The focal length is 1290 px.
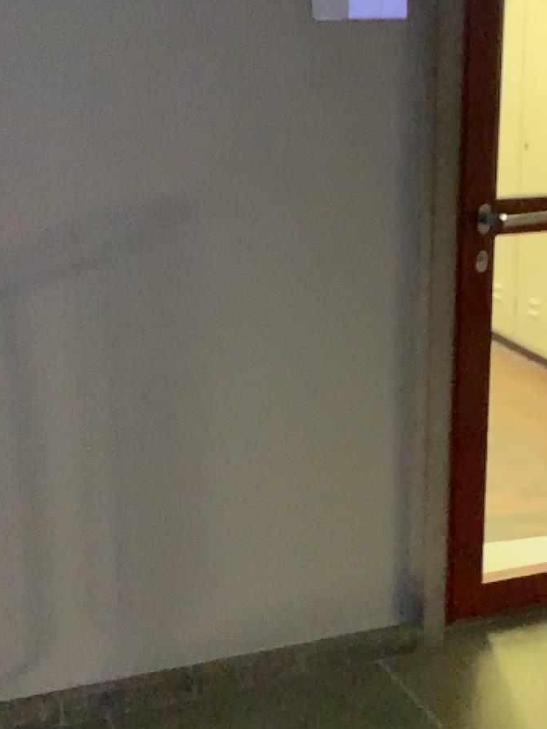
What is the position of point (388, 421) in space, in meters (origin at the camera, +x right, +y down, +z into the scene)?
(0.27, 0.13, 3.02)

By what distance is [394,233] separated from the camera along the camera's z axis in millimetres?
2916

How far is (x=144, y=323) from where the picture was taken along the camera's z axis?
2753mm

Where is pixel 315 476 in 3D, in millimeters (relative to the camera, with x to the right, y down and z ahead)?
(98, 260, 2983)

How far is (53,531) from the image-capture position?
279 cm

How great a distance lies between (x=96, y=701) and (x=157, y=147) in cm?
125

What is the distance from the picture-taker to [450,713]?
113 inches

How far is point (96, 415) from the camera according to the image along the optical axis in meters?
2.77

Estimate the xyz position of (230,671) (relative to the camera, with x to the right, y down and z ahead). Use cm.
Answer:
(-10, 73, 304)

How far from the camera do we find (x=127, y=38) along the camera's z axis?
8.52 ft

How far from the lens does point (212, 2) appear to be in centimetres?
264

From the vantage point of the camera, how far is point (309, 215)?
2823 millimetres

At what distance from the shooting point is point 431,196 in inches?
113
